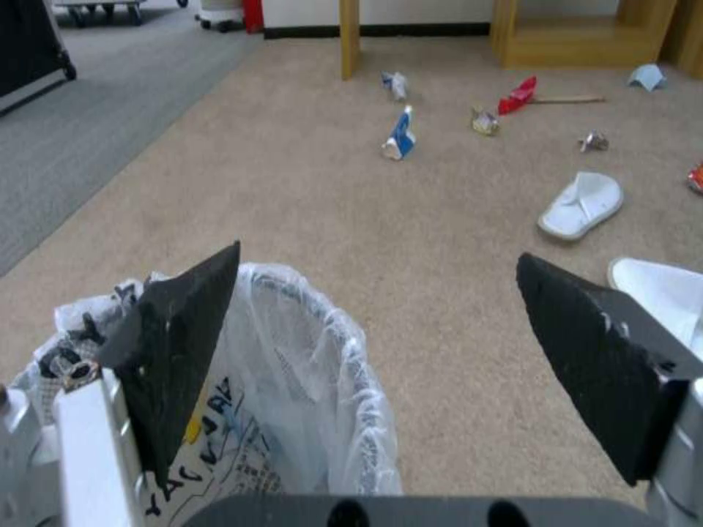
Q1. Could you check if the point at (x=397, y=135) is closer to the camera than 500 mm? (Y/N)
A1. N

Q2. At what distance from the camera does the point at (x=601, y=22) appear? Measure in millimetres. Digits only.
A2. 1582

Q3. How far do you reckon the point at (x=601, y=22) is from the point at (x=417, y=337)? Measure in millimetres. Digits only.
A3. 1691

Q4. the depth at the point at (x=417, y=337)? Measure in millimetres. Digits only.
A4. 595

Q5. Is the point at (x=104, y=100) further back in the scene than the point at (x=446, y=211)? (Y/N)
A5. Y

